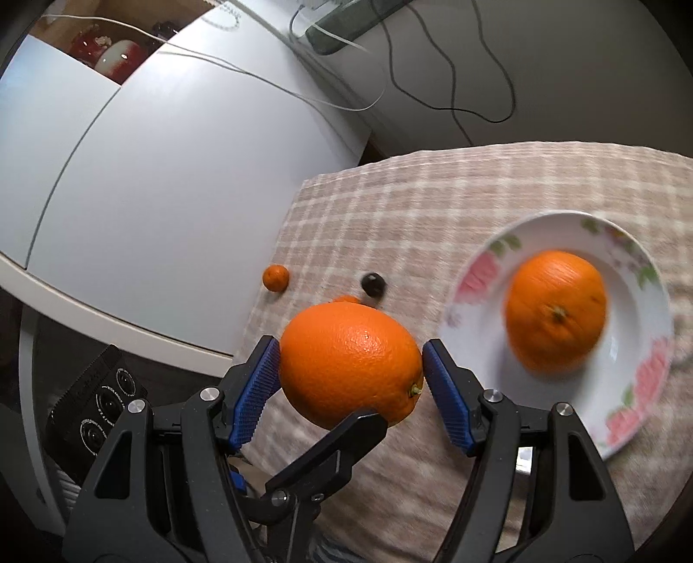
the surface at 208,310 distance from lens: 0.393m
the surface at 499,114 depth: 0.423m
relative depth the surface at 399,61 wrt the surface at 397,448: 0.199m
the surface at 208,310 ↔ the surface at 499,114 distance: 0.679m
